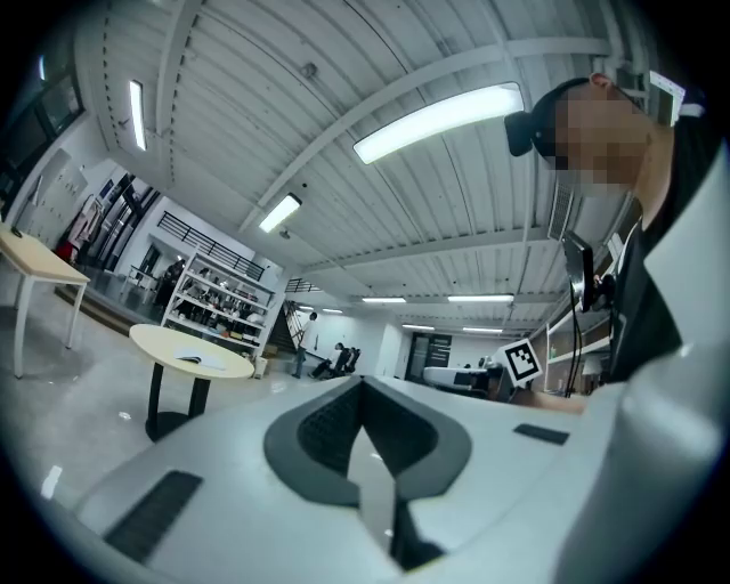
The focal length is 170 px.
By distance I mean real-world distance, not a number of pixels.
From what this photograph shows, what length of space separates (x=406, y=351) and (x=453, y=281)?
12.942ft

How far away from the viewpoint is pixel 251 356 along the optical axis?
10.416ft

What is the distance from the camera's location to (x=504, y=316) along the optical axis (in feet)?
13.246

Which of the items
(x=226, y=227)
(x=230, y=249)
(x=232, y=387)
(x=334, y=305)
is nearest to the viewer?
(x=232, y=387)

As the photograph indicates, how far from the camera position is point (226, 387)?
81.29 inches

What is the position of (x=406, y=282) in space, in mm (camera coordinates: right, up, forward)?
(993, 229, 3991)

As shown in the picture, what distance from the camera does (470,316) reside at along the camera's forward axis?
4997 millimetres

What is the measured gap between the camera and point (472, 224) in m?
1.916

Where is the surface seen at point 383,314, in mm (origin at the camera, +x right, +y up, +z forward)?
(649, -754, 5749)

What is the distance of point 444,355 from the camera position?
5.921 metres

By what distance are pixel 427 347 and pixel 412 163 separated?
618.2 cm

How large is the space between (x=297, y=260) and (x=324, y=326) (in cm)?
321.9

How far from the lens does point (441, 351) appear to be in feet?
19.687

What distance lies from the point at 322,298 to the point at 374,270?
318.5cm

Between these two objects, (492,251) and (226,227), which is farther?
(226,227)

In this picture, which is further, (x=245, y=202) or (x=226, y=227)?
(x=226, y=227)

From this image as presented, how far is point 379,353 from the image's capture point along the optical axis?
5349mm
